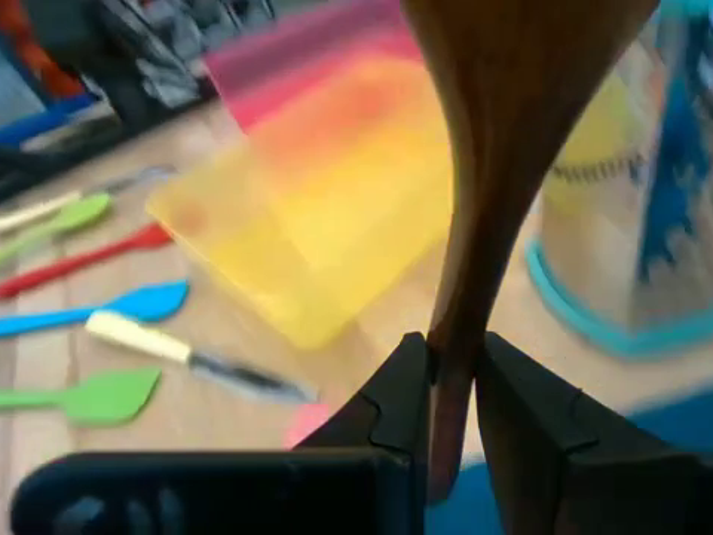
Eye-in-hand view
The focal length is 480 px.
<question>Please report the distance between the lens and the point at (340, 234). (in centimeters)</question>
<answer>40.2 cm.</answer>
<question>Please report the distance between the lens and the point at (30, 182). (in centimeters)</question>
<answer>62.4 cm.</answer>
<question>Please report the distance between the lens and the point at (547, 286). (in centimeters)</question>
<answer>29.7 cm.</answer>
